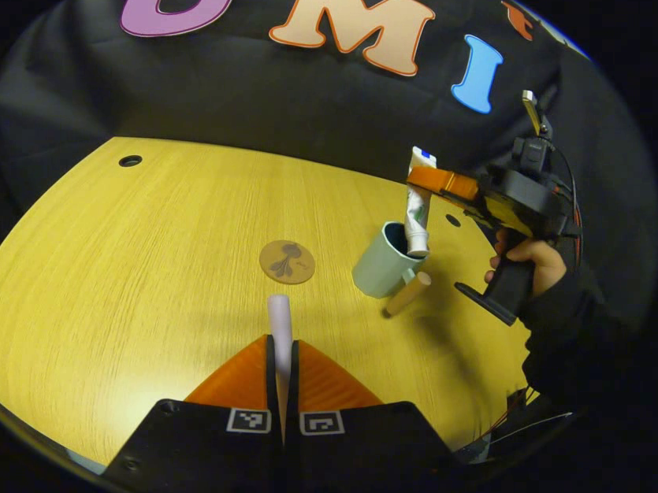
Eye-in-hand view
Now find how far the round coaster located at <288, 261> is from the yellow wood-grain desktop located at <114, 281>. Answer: approx. 25.4 cm
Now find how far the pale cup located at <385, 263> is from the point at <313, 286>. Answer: approx. 11.1 cm
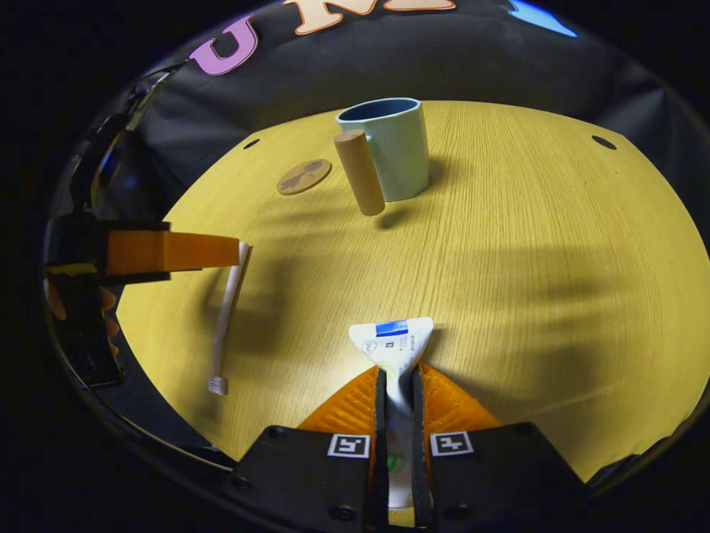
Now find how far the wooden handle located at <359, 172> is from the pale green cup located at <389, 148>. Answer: approx. 4.5 cm
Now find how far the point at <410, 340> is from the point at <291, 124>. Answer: approx. 70.3 cm
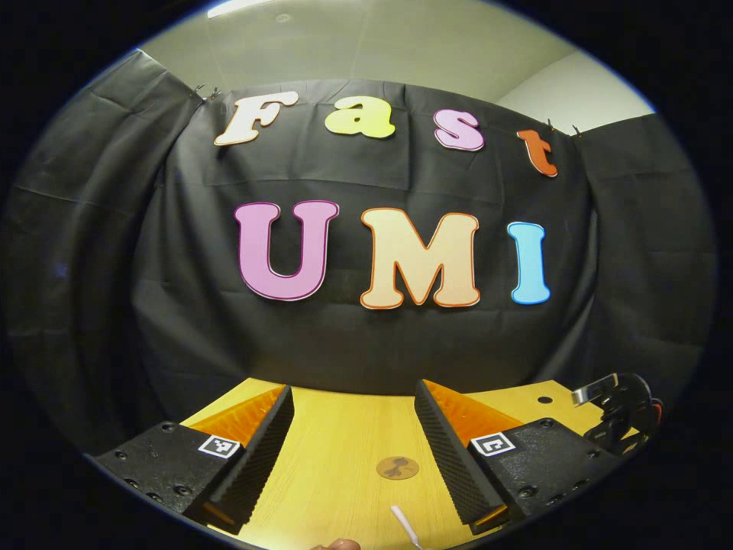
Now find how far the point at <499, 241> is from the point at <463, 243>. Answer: approx. 12.6 cm
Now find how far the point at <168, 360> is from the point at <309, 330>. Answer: approx. 50.3 cm
